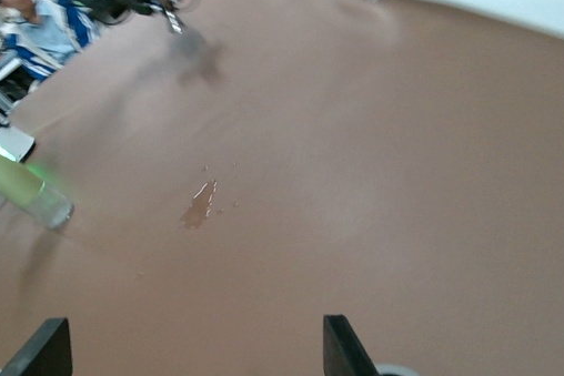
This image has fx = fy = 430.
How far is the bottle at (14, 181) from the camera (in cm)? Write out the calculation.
Physical span: about 6.8 cm
Edges: (4, 196), (25, 166)
Span in pixels = sqrt((25 - 4)^2 + (196 - 166)^2) = 37 px
Distance = focal length * physical span / span in pixels = 430 * 6.8 / 37 = 79.0 cm
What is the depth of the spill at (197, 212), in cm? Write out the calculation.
Physical span: about 8.2 cm
Edges: (187, 228), (216, 184)
Span in pixels = sqrt((216 - 187)^2 + (228 - 184)^2) = 53 px
Distance = focal length * physical span / span in pixels = 430 * 8.2 / 53 = 66.5 cm
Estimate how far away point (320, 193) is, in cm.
54.3
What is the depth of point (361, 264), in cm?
44.7
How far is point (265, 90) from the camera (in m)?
0.776
